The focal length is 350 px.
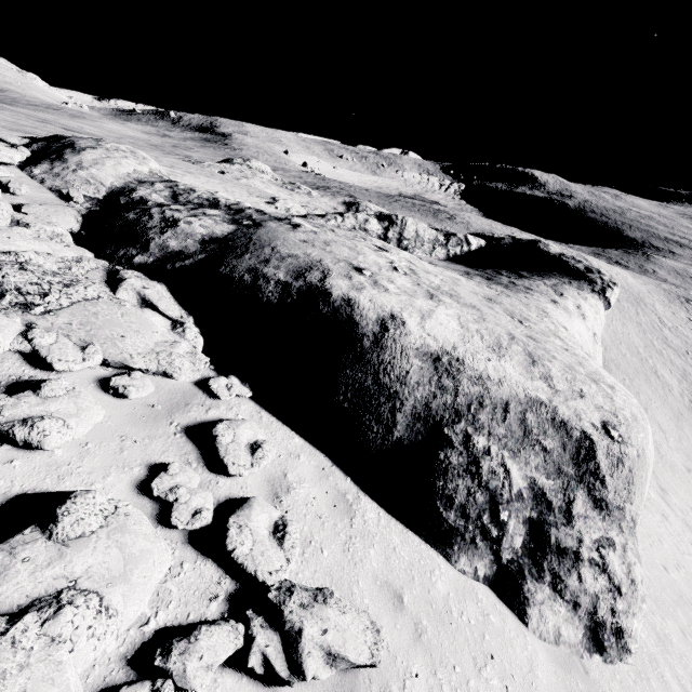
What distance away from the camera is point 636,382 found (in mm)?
31219

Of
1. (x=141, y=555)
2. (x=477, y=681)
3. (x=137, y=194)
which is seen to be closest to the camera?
(x=141, y=555)

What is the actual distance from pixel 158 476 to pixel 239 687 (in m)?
2.25

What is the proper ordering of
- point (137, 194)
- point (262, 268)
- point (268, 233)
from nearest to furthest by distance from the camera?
point (262, 268) → point (268, 233) → point (137, 194)

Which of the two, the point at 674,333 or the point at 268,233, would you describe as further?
the point at 674,333

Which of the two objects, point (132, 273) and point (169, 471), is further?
point (132, 273)

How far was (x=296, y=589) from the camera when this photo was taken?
3721mm

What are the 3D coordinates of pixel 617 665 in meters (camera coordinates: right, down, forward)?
(4.46, 5.24, 5.67)

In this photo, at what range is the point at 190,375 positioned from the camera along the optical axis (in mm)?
5844

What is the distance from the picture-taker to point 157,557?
3.32 m

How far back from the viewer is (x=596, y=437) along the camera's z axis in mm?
6543

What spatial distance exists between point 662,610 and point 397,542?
25.0 ft

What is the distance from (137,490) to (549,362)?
7883 mm

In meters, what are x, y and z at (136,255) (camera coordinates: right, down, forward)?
(-4.35, -1.88, 7.20)

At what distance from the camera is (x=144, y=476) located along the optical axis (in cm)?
418

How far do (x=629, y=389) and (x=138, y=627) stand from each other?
37.2 m

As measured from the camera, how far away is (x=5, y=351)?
4.59 metres

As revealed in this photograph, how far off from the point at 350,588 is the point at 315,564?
54 centimetres

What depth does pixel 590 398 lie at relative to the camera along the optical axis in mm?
7152

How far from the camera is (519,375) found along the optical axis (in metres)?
6.78

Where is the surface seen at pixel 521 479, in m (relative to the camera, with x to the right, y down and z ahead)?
(3.10, 2.35, 6.10)

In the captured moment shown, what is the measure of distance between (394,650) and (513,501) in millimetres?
3065

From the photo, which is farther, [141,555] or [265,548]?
[265,548]
